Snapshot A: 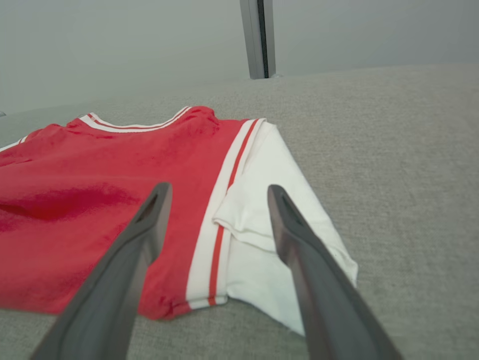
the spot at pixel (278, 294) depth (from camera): 11.6 centimetres
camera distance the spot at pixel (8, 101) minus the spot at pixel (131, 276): 70.4 centimetres
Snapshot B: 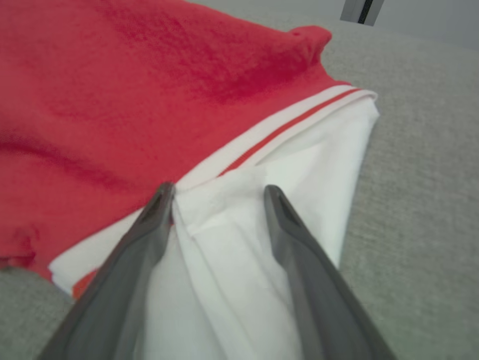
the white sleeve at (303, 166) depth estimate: 10.9 centimetres
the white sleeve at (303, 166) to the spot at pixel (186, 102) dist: 6.6 centimetres
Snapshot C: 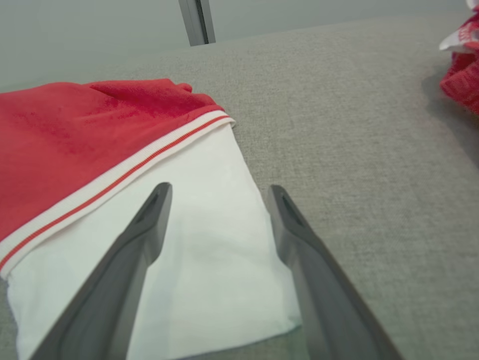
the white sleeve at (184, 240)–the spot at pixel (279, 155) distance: 7.2 centimetres
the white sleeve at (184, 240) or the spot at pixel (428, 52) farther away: The spot at pixel (428, 52)
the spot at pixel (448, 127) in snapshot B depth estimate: 12.9 centimetres
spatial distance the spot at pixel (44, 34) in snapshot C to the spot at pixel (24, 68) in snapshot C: 13.4 centimetres
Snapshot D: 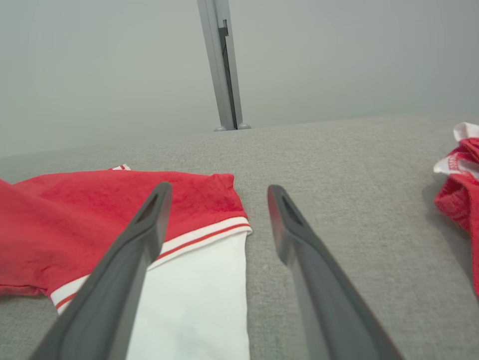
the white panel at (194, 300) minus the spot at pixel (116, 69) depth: -45.3 centimetres
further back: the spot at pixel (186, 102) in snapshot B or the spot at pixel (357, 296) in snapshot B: The spot at pixel (186, 102) in snapshot B
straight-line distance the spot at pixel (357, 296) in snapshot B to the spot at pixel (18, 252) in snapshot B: 11.7 centimetres
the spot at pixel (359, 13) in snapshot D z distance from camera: 51.1 centimetres
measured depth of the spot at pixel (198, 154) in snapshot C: 14.6 centimetres
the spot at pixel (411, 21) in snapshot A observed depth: 46.8 centimetres
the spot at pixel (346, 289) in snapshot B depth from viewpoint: 6.6 centimetres
